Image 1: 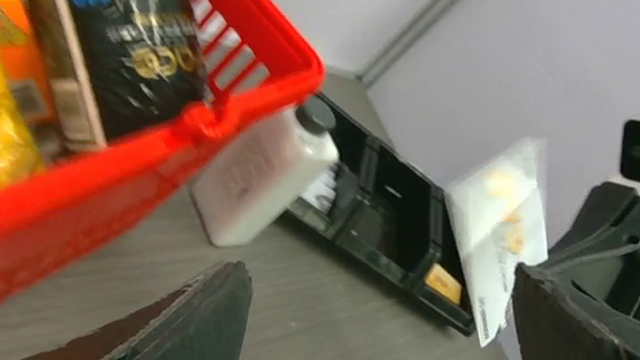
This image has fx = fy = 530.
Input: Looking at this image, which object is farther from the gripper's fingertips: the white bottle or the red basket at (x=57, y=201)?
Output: white bottle
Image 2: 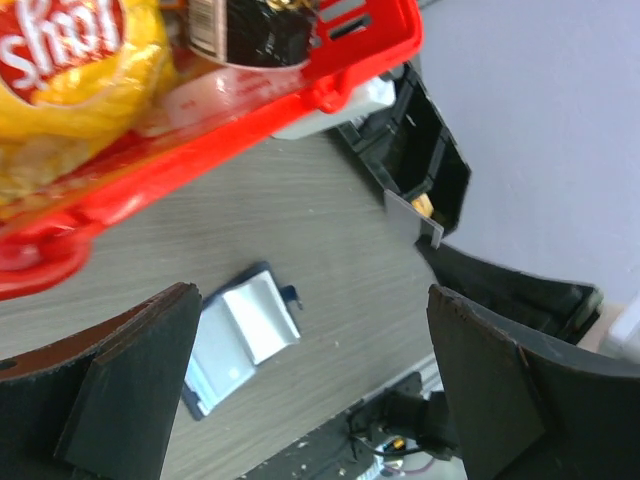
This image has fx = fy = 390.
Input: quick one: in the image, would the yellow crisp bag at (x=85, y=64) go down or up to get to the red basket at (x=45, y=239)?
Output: down
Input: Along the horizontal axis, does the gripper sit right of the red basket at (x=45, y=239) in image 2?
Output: yes
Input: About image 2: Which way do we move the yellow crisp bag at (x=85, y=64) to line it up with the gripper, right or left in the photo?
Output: right
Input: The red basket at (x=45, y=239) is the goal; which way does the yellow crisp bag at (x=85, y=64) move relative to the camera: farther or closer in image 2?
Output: closer
